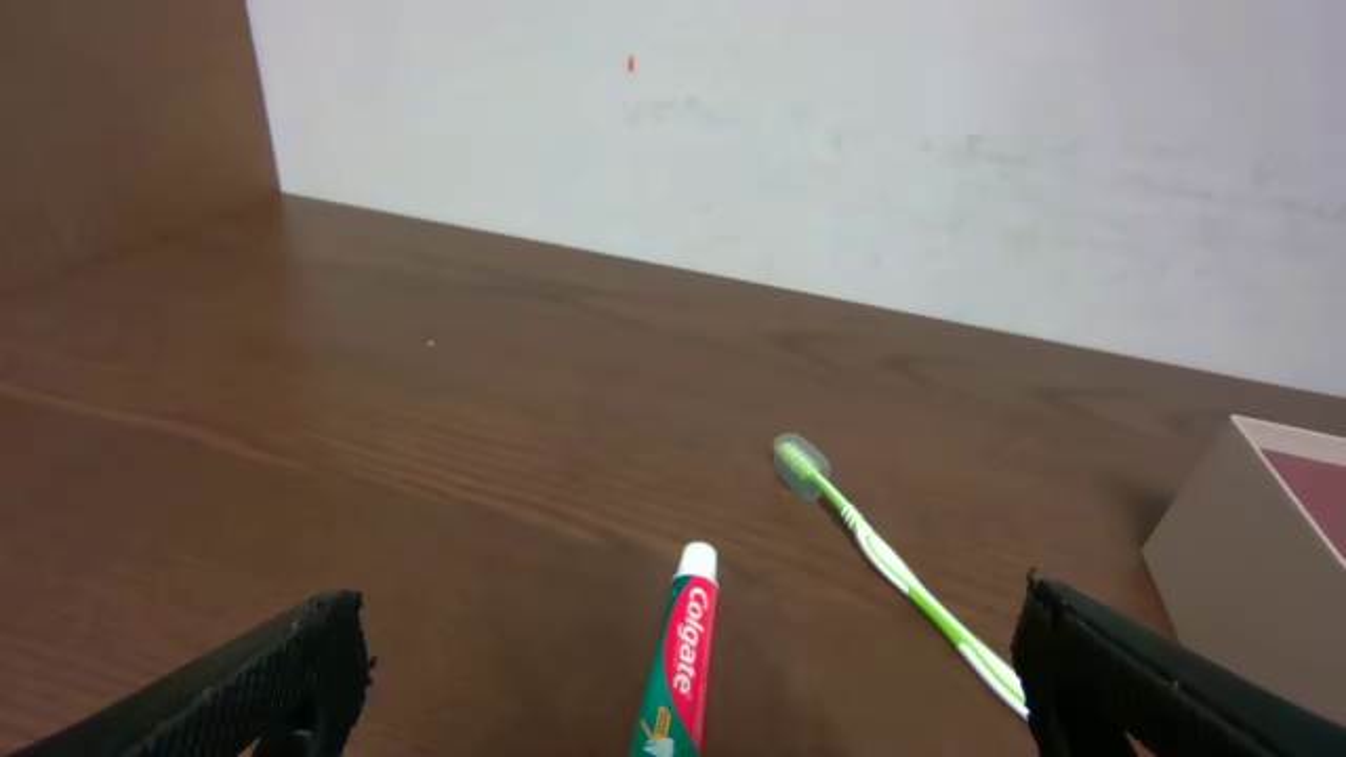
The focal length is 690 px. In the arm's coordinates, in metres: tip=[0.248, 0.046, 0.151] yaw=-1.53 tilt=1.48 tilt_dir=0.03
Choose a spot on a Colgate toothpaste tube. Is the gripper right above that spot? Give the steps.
Colgate toothpaste tube: at (678, 663)
Going straight down, the gripper lands: below the image
Offset right in the image ≈ 0.021 m
Offset up in the image ≈ 0.100 m
Image right, in the arm's axes = (cos(yaw), sin(yaw)) = (cos(-1.53), sin(-1.53)) = (0.041, -0.999)
Image up, in the arm's axes = (-sin(yaw), cos(yaw)) = (0.999, 0.041)
Move = offset right · image right + offset up · image up = 0.021 · (0.041, -0.999) + 0.100 · (0.999, 0.041) = (0.101, -0.017) m
Goal = tip + move = (0.248, 0.046) + (0.101, -0.017) = (0.349, 0.029) m
Length of the move = √(0.101² + (-0.017)²) = 0.102 m
Lined up (within 0.02 m)? 0.102 ≥ 0.02, so no
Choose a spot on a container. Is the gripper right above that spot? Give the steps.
Container: at (1241, 549)
Going straight down, the gripper lands: below the image
Offset right in the image ≈ 0.255 m
Offset up in the image ≈ 0.143 m
Image right, in the arm's axes = (cos(yaw), sin(yaw)) = (cos(-1.53), sin(-1.53)) = (0.041, -0.999)
Image up, in the arm's axes = (-sin(yaw), cos(yaw)) = (0.999, 0.041)
Move = offset right · image right + offset up · image up = 0.255 · (0.041, -0.999) + 0.143 · (0.999, 0.041) = (0.153, -0.249) m
Goal = tip + move = (0.248, 0.046) + (0.153, -0.249) = (0.401, -0.203) m
Length of the move = √(0.153² + (-0.249)²) = 0.292 m
Lined up (within 0.02 m)? 0.292 ≥ 0.02, so no
